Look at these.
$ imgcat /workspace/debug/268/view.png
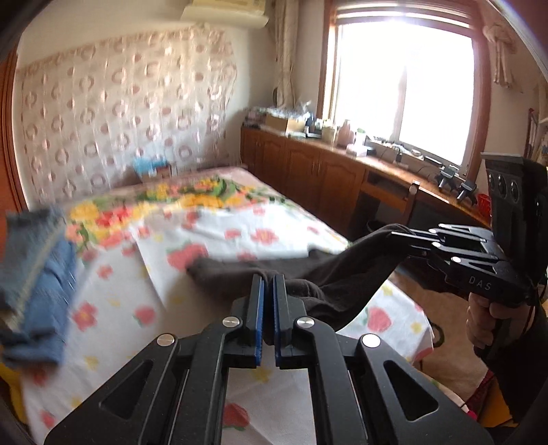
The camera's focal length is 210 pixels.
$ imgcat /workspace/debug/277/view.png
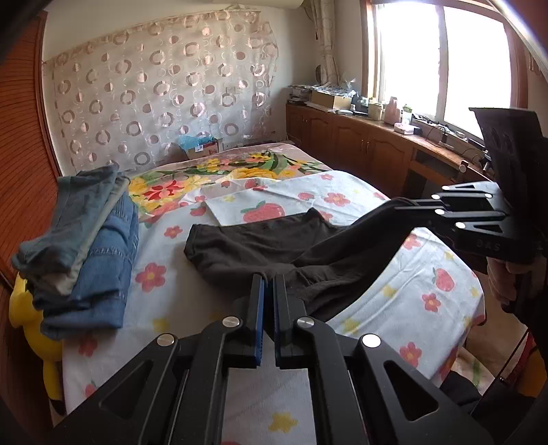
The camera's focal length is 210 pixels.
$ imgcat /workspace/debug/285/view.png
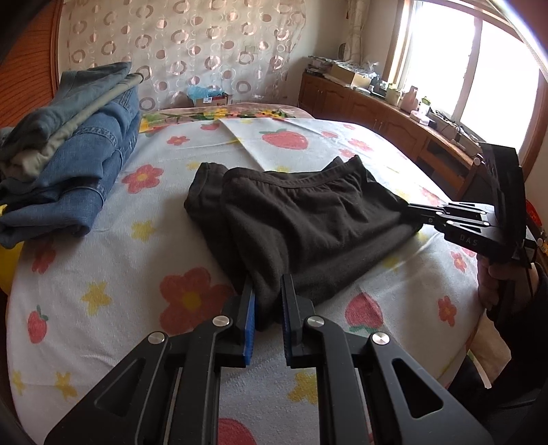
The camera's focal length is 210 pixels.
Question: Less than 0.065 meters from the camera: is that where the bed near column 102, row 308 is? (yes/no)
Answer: No.

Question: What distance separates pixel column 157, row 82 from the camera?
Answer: 1.36 meters.

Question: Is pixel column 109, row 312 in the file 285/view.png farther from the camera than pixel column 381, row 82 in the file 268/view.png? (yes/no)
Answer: No.

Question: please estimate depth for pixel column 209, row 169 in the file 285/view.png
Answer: 0.22 meters.

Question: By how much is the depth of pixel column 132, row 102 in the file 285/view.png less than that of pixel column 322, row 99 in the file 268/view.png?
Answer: 1.50 meters.

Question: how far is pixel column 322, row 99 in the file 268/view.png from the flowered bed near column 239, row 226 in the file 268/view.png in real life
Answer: 1.85 meters.

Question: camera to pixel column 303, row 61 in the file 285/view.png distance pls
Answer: 1.68 meters.

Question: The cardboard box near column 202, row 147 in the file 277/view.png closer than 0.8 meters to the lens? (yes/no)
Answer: No.

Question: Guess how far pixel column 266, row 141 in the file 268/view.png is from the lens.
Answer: 1.92 meters.

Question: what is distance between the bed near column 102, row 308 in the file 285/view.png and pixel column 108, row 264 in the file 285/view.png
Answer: 0.04 meters.

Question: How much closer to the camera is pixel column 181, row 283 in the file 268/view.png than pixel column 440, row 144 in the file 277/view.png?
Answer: 0.75 meters.

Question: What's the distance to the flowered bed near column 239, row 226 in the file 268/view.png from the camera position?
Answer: 0.48 meters.

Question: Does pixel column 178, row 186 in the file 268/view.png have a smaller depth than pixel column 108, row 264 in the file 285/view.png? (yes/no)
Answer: No.

